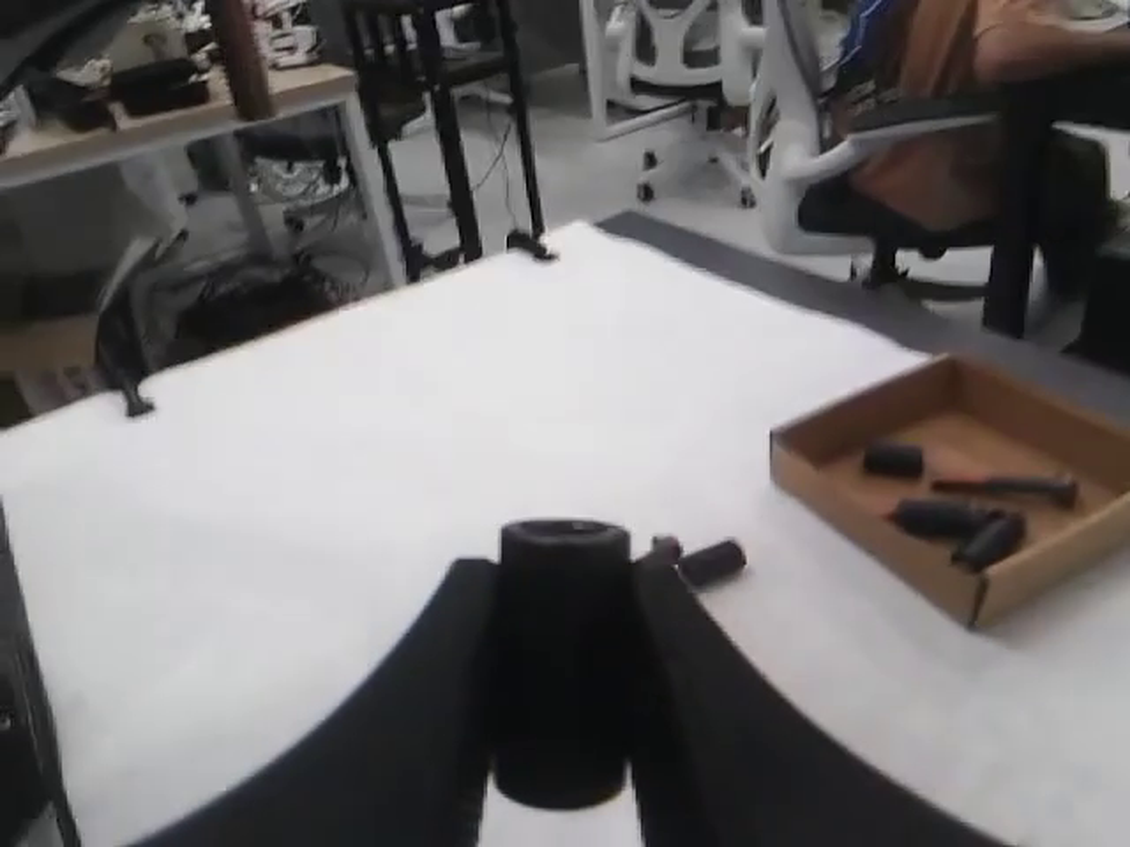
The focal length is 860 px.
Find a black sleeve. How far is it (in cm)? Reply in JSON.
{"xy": [560, 680], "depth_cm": 10.6}
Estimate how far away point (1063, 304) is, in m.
1.701
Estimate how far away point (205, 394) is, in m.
0.725
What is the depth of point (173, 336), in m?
2.264
